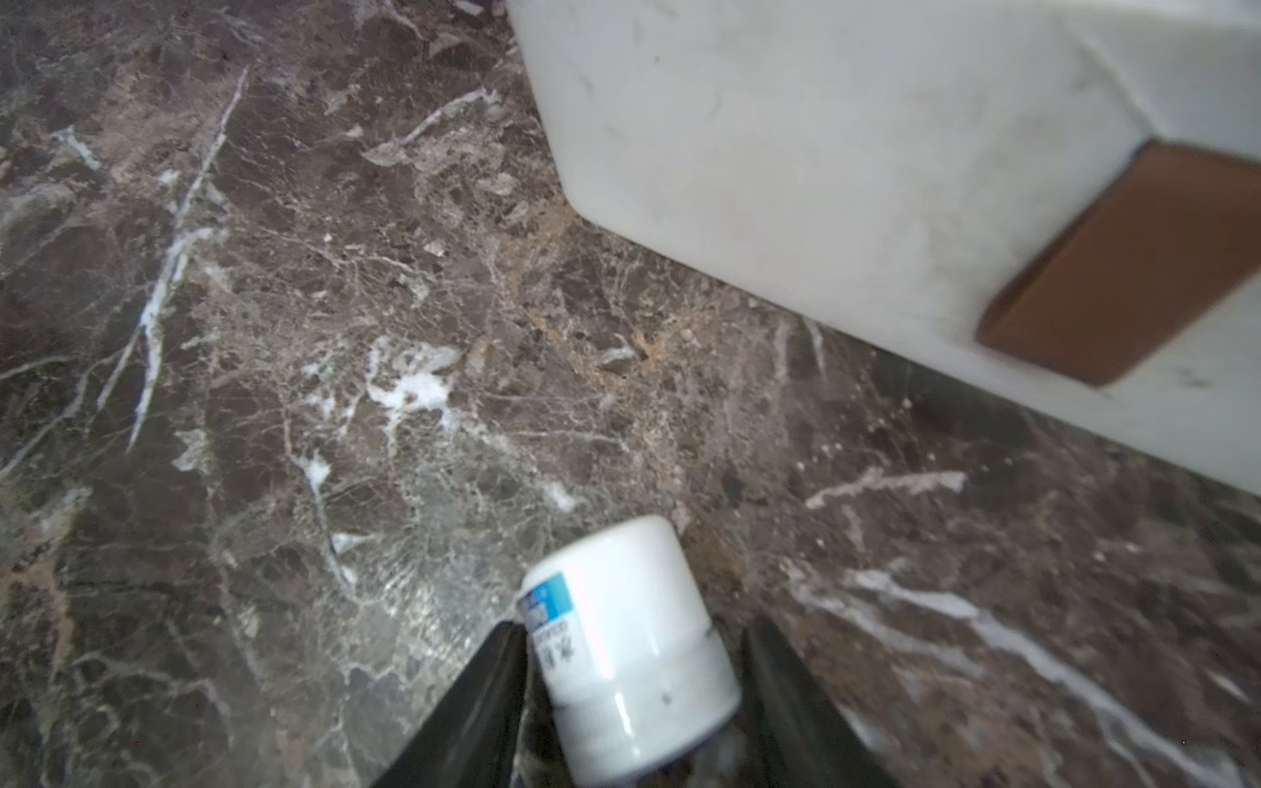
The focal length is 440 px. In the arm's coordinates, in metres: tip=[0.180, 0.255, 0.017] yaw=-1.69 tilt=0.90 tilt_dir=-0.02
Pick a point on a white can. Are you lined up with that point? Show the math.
White can: at (632, 660)
Spot straight below the gripper: (628, 647)
Gap right in the picture ≈ 0.003 m
Gap up in the picture ≈ -0.001 m
Picture right, in the arm's axes = (cos(yaw), sin(yaw)) = (cos(-1.69), sin(-1.69)) = (-0.119, -0.993)
Picture up, in the arm's axes = (-sin(yaw), cos(yaw)) = (0.993, -0.119)
Move = gap right × picture right + gap up × picture up = 0.003 × (-0.119, -0.993) + (-0.001) × (0.993, -0.119) = (-0.001, -0.003) m
Goal = tip + move = (0.180, 0.255) + (-0.001, -0.003) = (0.179, 0.252) m
Distance to move = √((-0.001)² + (-0.003)²) = 0.003 m
Lined up (within 0.02 m)? 0.003 < 0.02, so yes
